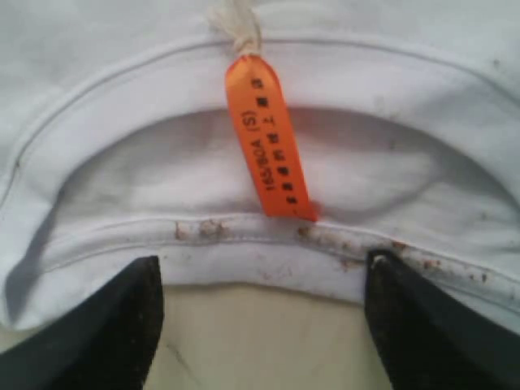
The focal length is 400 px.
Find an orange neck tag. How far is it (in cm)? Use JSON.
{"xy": [258, 111], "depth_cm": 10.0}
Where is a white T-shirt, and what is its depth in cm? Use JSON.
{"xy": [123, 168], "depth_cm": 11.9}
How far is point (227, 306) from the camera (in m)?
0.132
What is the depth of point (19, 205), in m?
0.125
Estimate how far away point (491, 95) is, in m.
0.098
